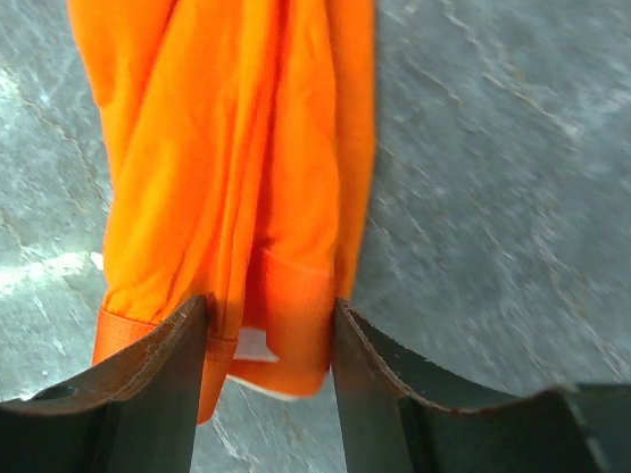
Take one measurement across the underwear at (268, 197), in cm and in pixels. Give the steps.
Actual span: about 8.2 cm
Edges: (113, 197), (368, 197)
Apparent span = 368 - 113 = 255 px
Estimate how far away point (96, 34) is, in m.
0.129
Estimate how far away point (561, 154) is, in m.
0.137
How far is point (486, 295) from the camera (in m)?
0.155
